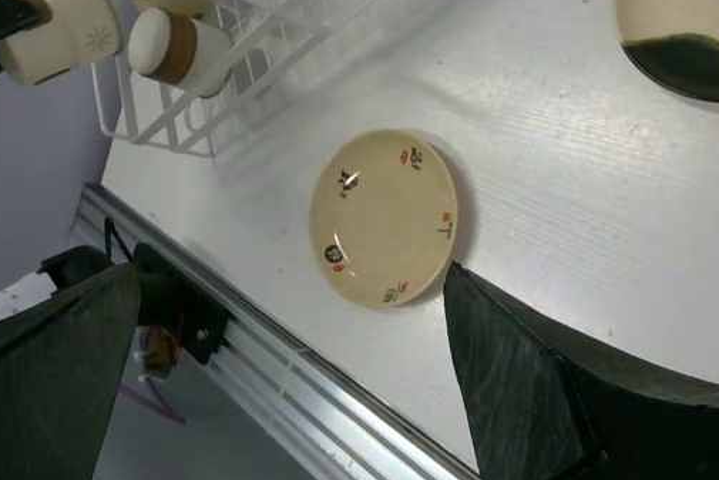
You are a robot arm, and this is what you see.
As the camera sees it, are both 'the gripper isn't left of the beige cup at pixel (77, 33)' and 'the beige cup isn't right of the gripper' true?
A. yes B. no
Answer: A
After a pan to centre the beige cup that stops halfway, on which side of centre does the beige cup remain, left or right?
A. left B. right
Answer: A
